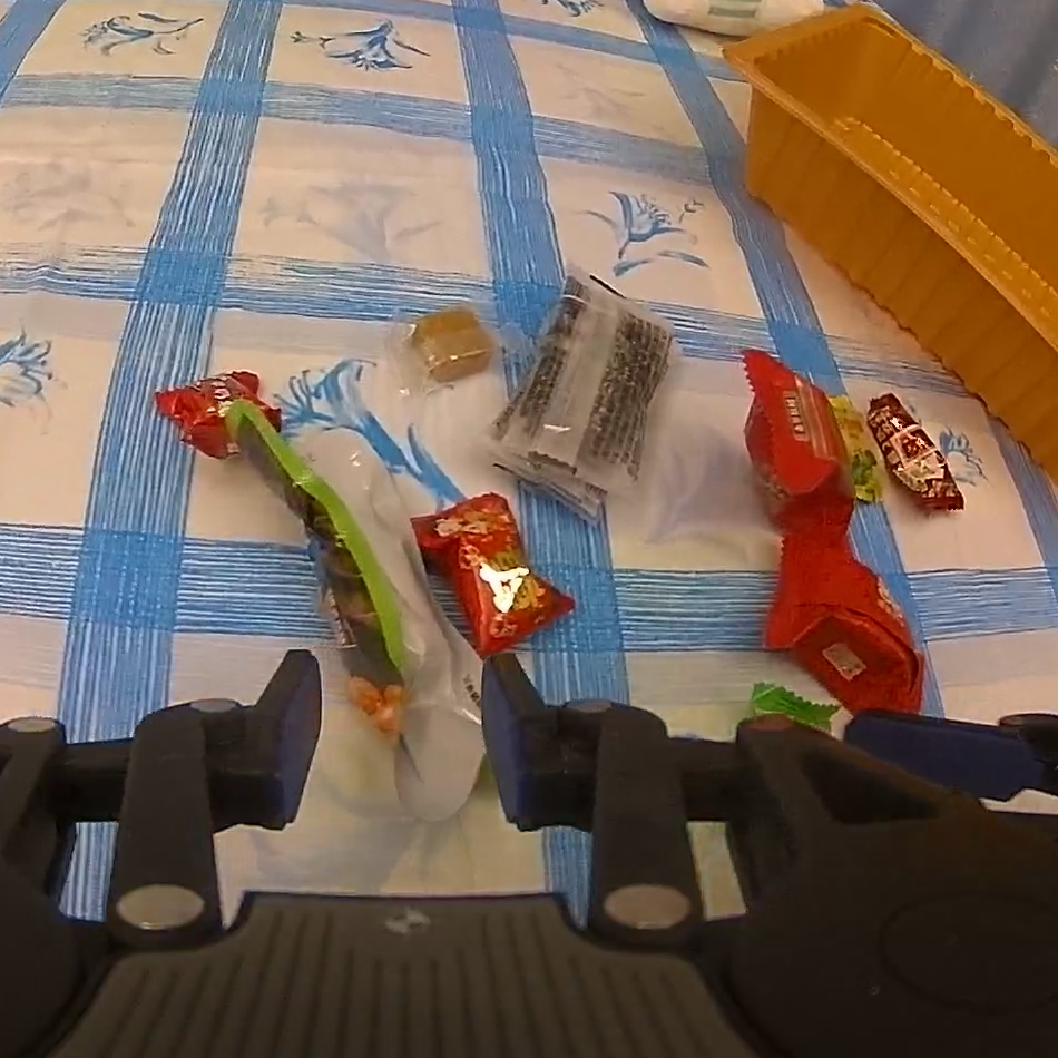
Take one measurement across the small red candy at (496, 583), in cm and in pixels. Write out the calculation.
True size ~ 4.1 cm
Edge pixels: (448, 506), (530, 636)
Size in pixels = sqrt((530 - 448)**2 + (636 - 506)**2) = 154 px
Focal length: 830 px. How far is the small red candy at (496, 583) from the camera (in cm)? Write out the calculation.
Depth = focal length * true size / size in pixels = 830 * 4.1 / 154 = 22.1 cm
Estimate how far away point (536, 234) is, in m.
0.308
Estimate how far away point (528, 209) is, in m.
0.315
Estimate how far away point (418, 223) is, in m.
0.300
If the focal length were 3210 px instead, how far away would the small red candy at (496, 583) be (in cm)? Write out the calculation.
Depth = focal length * true size / size in pixels = 3210 * 4.1 / 154 = 85.5 cm
